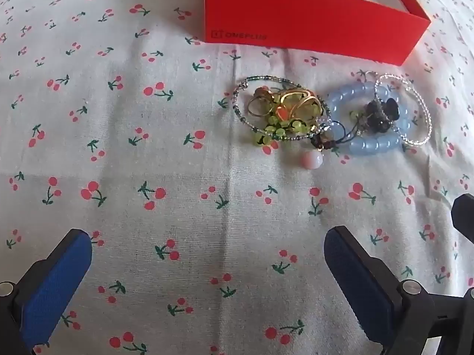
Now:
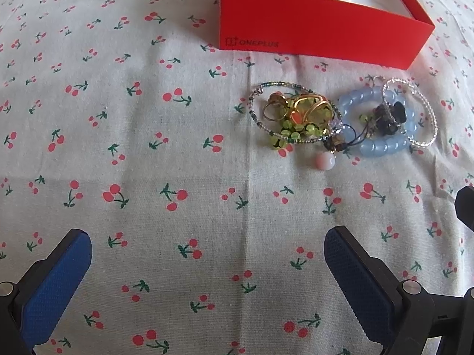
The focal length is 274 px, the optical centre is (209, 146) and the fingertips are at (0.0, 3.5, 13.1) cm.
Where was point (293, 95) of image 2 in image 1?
[280, 90]
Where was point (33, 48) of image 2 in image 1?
[19, 41]
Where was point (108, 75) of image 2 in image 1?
[90, 69]
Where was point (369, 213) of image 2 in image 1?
[358, 215]
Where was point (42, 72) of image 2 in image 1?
[26, 66]
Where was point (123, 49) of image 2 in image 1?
[106, 43]
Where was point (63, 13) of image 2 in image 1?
[49, 6]
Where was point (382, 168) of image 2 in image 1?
[373, 168]
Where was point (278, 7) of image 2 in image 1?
out of view
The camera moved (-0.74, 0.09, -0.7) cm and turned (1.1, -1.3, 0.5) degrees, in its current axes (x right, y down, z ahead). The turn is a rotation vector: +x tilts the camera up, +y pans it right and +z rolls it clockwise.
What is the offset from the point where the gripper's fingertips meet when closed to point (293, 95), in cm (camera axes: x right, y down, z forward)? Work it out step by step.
In image 1: (280, 90)
Lens distortion: small
Corrected for the turn = (280, 90) rotated by (-1.1, 1.3, -0.5) degrees = (286, 94)
Parallax in x = 286 − 293 = -7 px, too small to triangulate
Depth ≈ 18.8 cm
Right of the camera ≈ 6.0 cm
Down from the camera ≈ -3.6 cm
Offset = (right, down, depth) − fingertips = (6.0, -3.6, 18.8) − (0.0, 3.5, 13.1) = (6.0, -7.1, 5.7) cm
If I closed now, would that point be between the fingertips? no
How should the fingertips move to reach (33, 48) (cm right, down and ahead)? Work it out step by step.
In image 1: (19, 41)
Lens distortion: too large to triangulate
Depth ≈ 21.9 cm
Right of the camera ≈ -17.5 cm
Down from the camera ≈ -9.8 cm
Offset = (right, down, depth) − fingertips = (-17.5, -9.8, 21.9) − (0.0, 3.5, 13.1) = (-17.5, -13.3, 8.8) cm
If I closed now, would that point be between the fingertips? no
